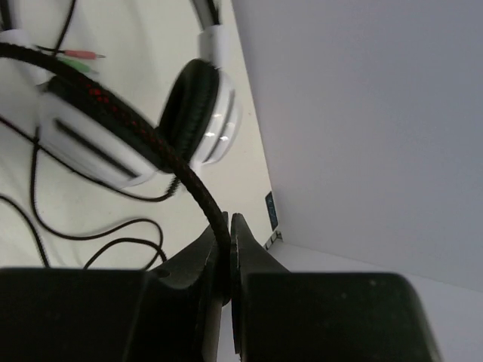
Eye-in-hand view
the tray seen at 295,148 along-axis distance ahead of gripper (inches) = Not in frame
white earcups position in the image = 90,143
